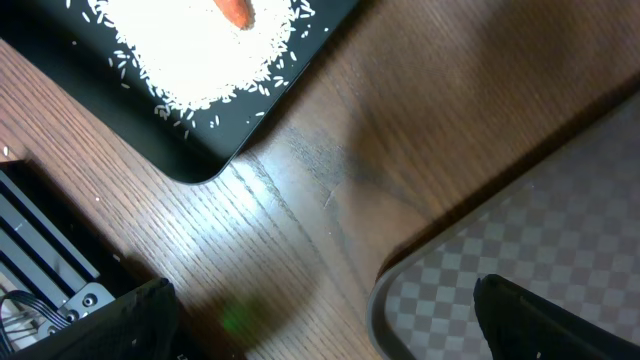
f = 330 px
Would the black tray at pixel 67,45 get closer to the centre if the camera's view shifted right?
no

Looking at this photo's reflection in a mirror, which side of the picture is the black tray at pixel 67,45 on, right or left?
right

